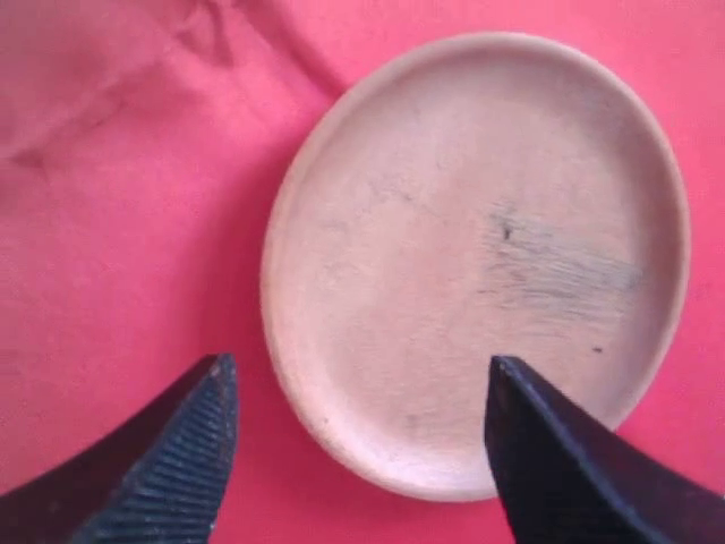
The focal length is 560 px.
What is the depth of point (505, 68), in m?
0.18
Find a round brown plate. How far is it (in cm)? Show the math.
Location: (484, 203)
Edge pixels: (277, 372), (669, 149)
Apparent size = √((669 − 277)² + (372 − 149)²) = 451 px
Real size ≈ 15.1 cm
Distance from the camera = focal length × real size ÷ apparent size = 560 × 15.1 ÷ 451 = 18.7 cm
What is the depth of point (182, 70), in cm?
15.8
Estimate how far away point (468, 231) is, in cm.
18.5
